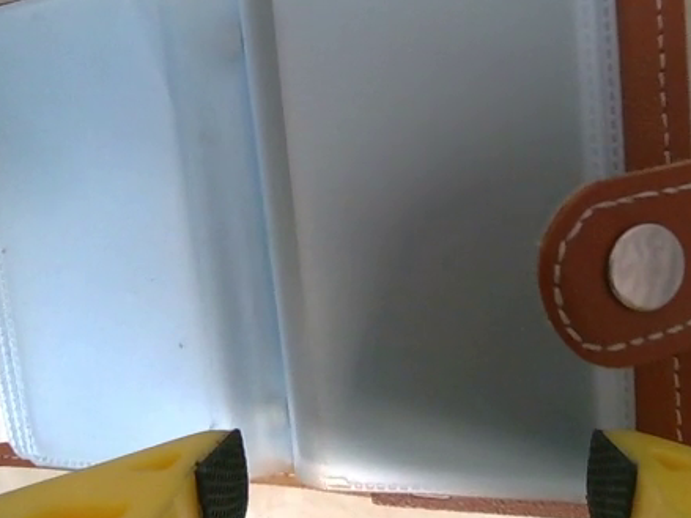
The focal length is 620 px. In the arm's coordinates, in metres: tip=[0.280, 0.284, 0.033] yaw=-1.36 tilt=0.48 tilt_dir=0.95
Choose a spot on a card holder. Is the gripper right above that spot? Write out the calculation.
Card holder: at (384, 158)
Going straight down, the gripper lands at: (443, 425)
Error right in the picture ≈ -0.010 m
Error up in the picture ≈ 0.046 m
Picture right, in the arm's axes = (cos(yaw), sin(yaw)) = (cos(-1.36), sin(-1.36)) = (0.209, -0.978)
Picture up, in the arm's axes = (-sin(yaw), cos(yaw)) = (0.978, 0.209)
Move = error right × picture right + error up × picture up = -0.010 × (0.209, -0.978) + 0.046 × (0.978, 0.209) = (0.043, 0.019) m
Goal = tip + move = (0.280, 0.284) + (0.043, 0.019) = (0.323, 0.303) m
Length of the move = √(0.043² + 0.019²) = 0.047 m
Lined up (within 0.02 m)? 0.047 ≥ 0.02, so no
